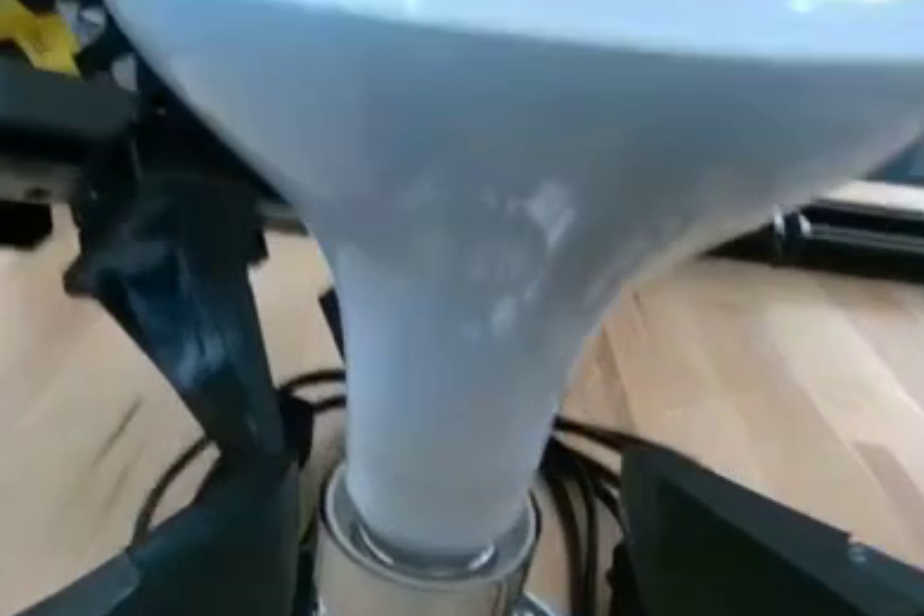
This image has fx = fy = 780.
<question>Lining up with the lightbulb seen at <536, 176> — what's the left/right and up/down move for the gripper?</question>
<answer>Right 0.0 inches; up 1.9 inches</answer>
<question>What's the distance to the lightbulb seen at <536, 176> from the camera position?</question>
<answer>2.3 inches</answer>
